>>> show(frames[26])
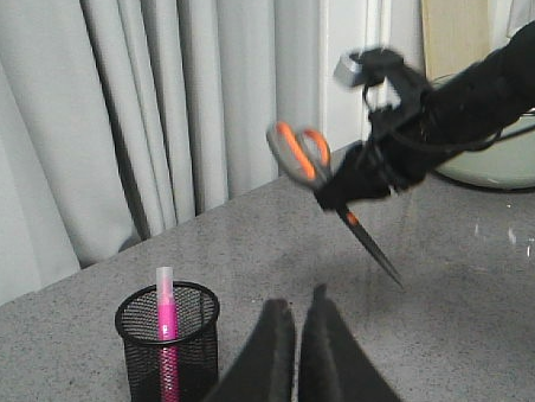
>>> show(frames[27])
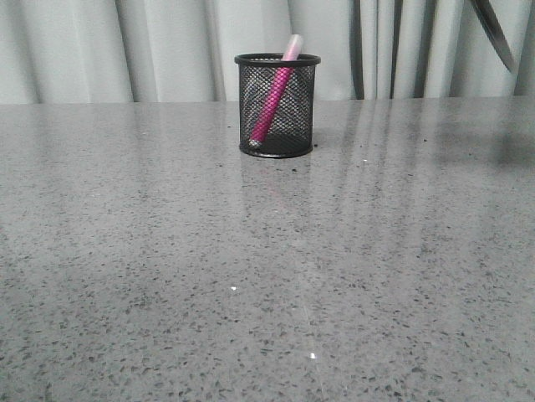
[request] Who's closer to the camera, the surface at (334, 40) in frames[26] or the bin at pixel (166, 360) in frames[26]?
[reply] The bin at pixel (166, 360) in frames[26].
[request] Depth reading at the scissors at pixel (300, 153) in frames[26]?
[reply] Roughly 533 mm.
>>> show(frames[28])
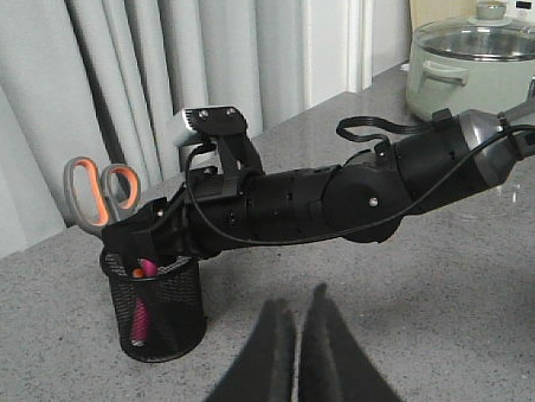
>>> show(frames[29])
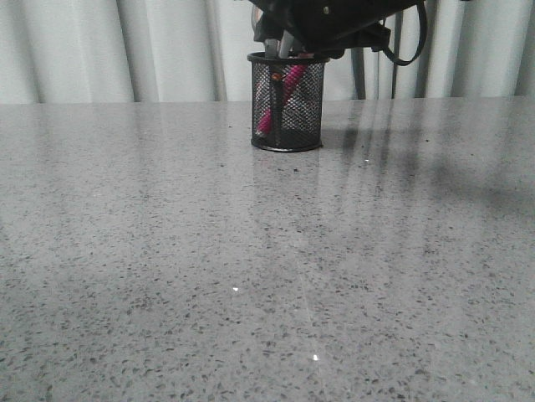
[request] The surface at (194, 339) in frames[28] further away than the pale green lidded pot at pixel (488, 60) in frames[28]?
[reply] No.
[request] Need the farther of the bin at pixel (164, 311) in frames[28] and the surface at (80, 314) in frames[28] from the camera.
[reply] The surface at (80, 314) in frames[28].
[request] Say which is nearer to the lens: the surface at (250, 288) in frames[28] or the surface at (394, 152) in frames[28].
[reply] The surface at (394, 152) in frames[28].
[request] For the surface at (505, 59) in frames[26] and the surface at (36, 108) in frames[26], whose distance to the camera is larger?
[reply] The surface at (36, 108) in frames[26].
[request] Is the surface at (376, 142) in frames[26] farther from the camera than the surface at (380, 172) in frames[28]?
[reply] Yes.
